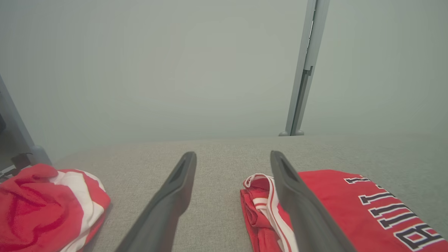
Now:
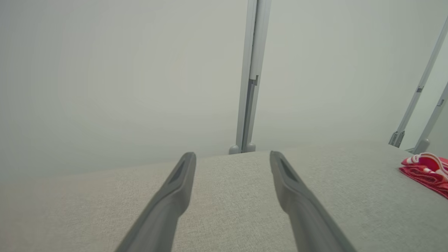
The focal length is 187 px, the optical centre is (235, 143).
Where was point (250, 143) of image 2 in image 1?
[298, 130]
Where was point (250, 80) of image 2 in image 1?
[305, 70]
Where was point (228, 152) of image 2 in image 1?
[278, 136]
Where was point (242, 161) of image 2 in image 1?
[294, 140]
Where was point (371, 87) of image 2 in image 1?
[436, 79]
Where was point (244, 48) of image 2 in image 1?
[301, 40]
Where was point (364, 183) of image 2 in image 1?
[407, 166]
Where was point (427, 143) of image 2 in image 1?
out of view
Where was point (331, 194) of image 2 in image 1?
[372, 170]
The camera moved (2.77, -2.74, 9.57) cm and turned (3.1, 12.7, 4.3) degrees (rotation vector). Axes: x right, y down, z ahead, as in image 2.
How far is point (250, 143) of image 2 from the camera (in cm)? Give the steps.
Same point in image 1: (298, 130)
Lens distortion: small
Without the rotation = (298, 130) rotated by (-3.1, -12.7, -4.3) degrees = (254, 138)
Shift in y = 138 − 143 = -5 px, too small to triangulate
Estimated depth ≈ 76.3 cm
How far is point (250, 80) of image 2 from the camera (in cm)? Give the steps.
Same point in image 1: (305, 70)
Lens distortion: small
Without the rotation = (305, 70) rotated by (-3.1, -12.7, -4.3) degrees = (255, 82)
Shift in x = 255 − 250 = 5 px, too small to triangulate
Estimated depth ≈ 64.8 cm
